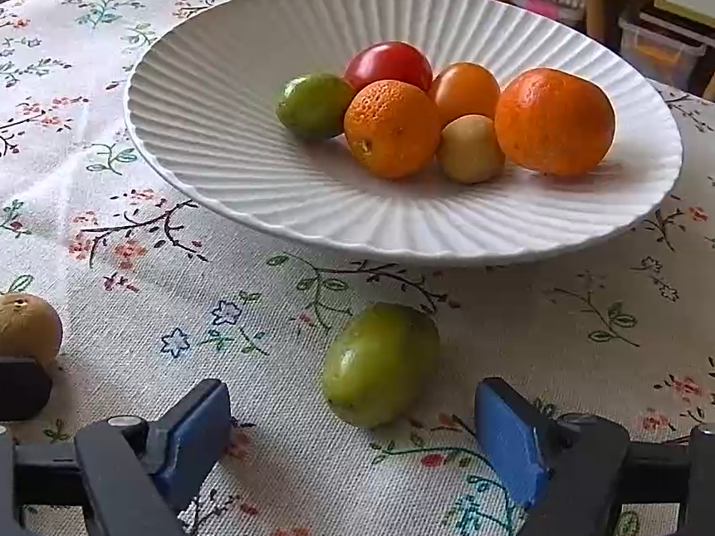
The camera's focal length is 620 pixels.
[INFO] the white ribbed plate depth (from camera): 8 in
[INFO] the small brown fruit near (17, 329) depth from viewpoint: 6 in
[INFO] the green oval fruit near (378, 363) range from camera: 6 in
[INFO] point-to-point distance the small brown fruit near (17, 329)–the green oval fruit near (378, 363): 4 in
